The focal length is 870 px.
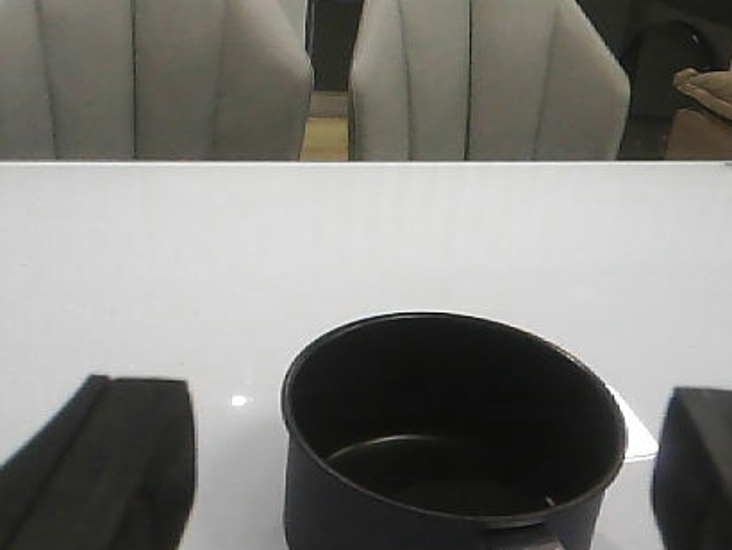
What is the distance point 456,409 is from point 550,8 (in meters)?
1.061

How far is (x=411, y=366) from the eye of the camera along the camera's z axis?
52.2 centimetres

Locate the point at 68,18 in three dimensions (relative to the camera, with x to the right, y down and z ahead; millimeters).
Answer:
(-422, -366, 1276)

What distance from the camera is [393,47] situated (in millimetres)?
1338

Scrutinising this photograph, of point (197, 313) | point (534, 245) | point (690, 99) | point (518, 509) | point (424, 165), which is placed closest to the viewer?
point (518, 509)

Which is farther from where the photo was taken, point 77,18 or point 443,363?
point 77,18

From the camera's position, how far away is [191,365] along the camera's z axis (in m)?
0.600

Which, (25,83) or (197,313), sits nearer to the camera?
(197,313)

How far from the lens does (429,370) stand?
0.523m

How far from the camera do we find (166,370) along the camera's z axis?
593 mm

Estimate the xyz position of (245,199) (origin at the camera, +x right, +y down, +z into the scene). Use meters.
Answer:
(-0.116, -0.074, 0.853)

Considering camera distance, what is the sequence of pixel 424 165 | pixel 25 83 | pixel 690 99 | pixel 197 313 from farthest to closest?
pixel 690 99
pixel 25 83
pixel 424 165
pixel 197 313

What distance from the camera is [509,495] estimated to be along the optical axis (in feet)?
1.652

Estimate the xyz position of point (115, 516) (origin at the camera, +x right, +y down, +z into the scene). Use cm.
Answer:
(-2.3, 2.2, 8.5)

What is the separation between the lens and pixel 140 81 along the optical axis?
134.9cm

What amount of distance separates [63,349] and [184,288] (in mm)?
111

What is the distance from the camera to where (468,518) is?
36.5cm

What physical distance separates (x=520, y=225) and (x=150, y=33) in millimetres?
739

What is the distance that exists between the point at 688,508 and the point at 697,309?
0.683 metres

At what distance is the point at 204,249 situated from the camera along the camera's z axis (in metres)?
0.754

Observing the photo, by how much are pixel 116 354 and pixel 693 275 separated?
0.506 meters

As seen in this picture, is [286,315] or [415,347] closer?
[415,347]

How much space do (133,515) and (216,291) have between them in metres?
0.608
